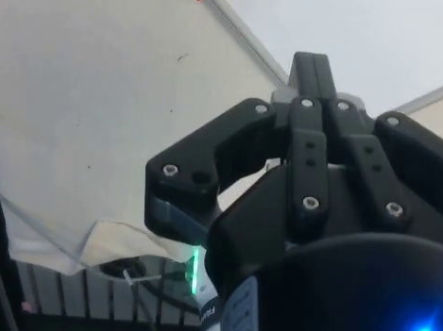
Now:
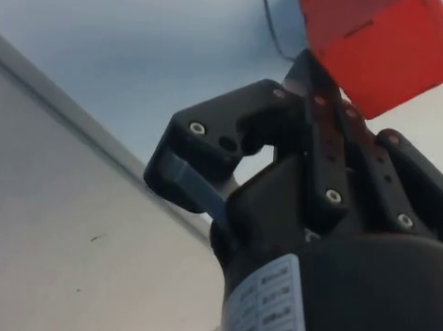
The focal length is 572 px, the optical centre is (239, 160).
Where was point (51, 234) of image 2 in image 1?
[151, 52]
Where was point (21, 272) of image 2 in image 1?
[131, 90]
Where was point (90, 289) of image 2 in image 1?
[178, 111]
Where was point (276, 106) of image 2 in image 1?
moved
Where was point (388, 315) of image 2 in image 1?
on the gripper
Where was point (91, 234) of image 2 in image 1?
[177, 53]
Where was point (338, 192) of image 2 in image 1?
moved
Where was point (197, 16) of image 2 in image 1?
out of view
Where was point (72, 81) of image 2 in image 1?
out of view
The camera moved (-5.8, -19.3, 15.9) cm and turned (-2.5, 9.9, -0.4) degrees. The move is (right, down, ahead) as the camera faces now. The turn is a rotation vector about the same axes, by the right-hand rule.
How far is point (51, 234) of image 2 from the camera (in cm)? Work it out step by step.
Same point in image 1: (151, 52)
Lens distortion: small
Without the rotation = (151, 52) rotated by (2.5, -9.9, 0.4) degrees = (45, 20)
Parallax in y = 20 - 234 = -214 px
Pixels from centre = 20 - 160 = -140 px
Depth = (focal length × move down - pixels from centre × move ahead) / parallax = (572 × (-19.3) - (-140) × 15.9) / (-214) = (-11039.6 - (-2226)) / (-214) = -8813.6 / (-214) = 41.2 cm
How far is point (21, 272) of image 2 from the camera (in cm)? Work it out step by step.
Same point in image 1: (131, 90)
Lens distortion: small
Without the rotation = (131, 90) rotated by (2.5, -9.9, 0.4) degrees = (24, 59)
Parallax in y = 59 - 272 = -213 px
Pixels from centre = 59 - 160 = -101 px
Depth = (focal length × move down - pixels from centre × move ahead) / parallax = (572 × (-19.3) - (-101) × 15.9) / (-213) = (-11039.6 - (-1605.9)) / (-213) = -9433.7 / (-213) = 44.3 cm
